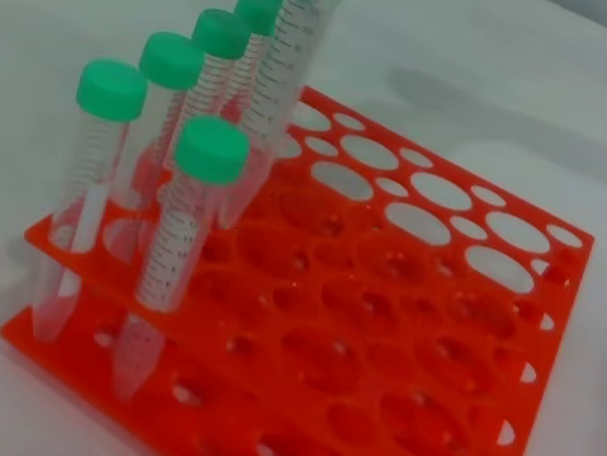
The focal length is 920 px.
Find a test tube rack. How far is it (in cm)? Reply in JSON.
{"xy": [290, 328], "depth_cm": 31.2}
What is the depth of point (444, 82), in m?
0.66
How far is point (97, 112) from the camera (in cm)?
27.8
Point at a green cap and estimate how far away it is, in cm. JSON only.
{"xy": [213, 147], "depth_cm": 26.2}
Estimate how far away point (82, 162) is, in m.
0.29
